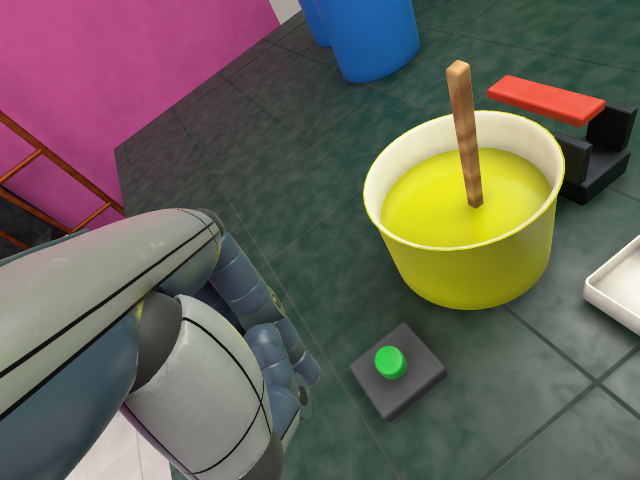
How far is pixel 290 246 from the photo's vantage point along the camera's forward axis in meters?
0.835

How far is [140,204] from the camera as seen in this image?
1266mm

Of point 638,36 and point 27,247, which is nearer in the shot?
point 638,36

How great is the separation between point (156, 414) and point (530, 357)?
22.20 inches

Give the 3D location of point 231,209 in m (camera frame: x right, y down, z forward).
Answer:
(-0.254, -0.088, 1.020)

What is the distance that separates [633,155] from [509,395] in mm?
478

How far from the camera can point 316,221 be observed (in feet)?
2.782

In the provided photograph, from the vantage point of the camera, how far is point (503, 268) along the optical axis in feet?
1.582

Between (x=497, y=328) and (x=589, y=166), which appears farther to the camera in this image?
(x=589, y=166)

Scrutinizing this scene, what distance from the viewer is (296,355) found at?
154 millimetres

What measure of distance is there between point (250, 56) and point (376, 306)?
4.868 ft

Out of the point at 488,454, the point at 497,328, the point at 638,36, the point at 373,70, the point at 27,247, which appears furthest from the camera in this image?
the point at 27,247

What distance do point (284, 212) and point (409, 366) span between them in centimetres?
51.3

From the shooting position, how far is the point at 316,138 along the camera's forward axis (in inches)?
41.38

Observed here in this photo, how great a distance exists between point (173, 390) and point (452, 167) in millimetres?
619

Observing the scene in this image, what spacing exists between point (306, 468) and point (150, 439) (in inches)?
21.96

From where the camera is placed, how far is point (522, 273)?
20.09 inches

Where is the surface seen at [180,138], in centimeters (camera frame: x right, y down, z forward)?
(-57.3, -41.7, 145.7)

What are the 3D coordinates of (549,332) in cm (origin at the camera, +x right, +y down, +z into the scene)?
(33.4, 13.5, 51.6)

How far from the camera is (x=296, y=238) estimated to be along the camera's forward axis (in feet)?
2.764

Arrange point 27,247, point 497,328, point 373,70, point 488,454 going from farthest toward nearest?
1. point 27,247
2. point 373,70
3. point 497,328
4. point 488,454

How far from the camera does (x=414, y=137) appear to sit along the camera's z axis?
610 millimetres

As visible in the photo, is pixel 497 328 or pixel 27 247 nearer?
pixel 497 328
